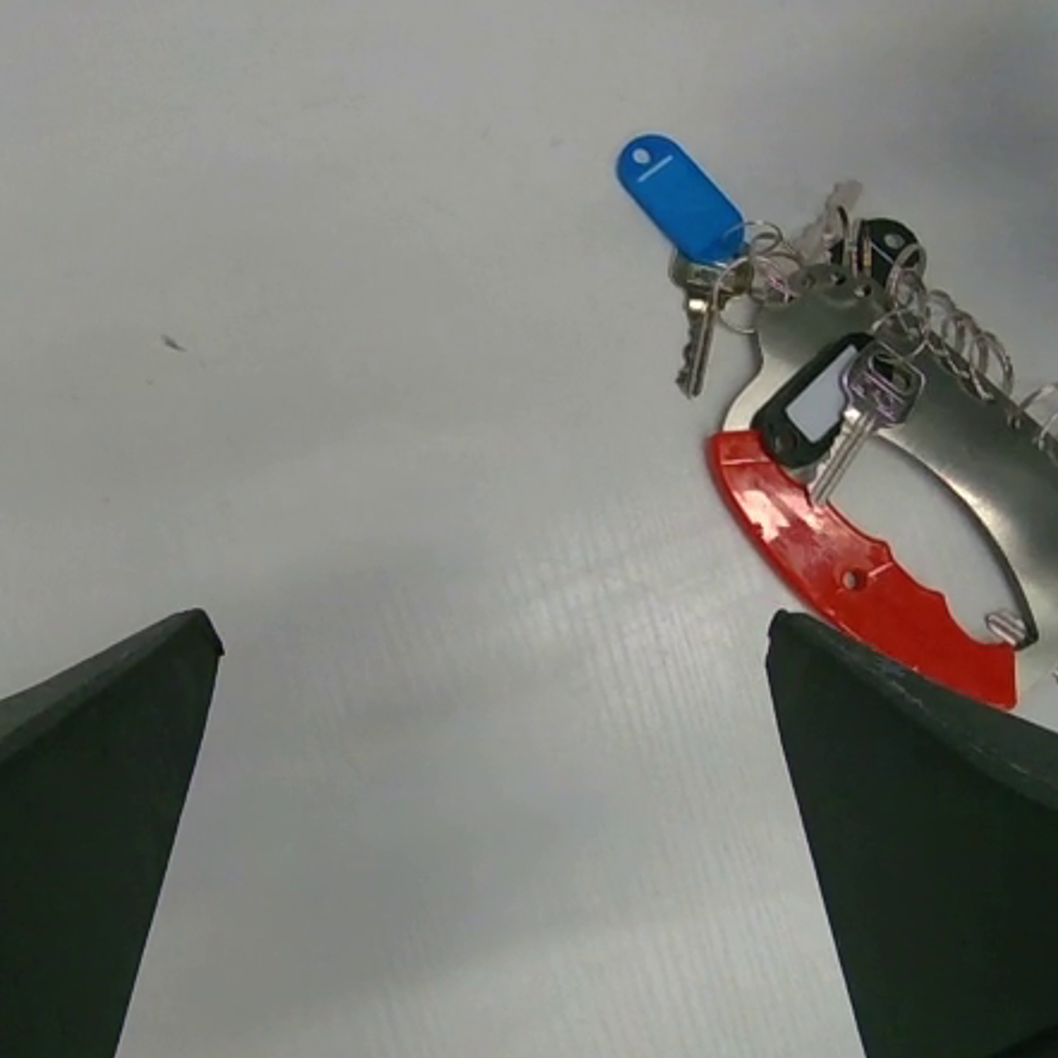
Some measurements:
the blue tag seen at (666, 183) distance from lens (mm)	291
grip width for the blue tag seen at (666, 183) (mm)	21
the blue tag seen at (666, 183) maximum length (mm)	49
